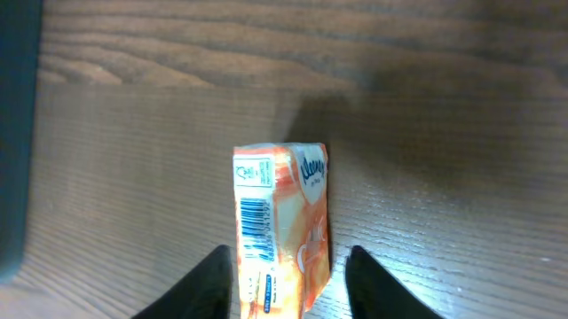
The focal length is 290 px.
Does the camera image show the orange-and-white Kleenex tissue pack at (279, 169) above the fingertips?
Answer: Yes.
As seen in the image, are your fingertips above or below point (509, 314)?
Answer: Above.
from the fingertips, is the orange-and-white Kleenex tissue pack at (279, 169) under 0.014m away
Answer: No.
